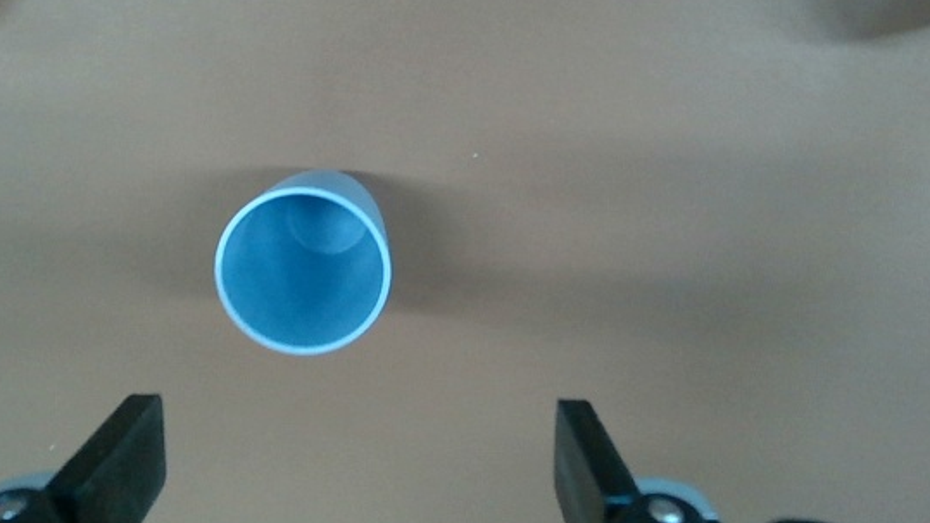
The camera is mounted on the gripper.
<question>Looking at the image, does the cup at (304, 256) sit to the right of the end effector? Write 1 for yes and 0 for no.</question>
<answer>0</answer>
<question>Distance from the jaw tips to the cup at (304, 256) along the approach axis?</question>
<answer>23.4 centimeters</answer>
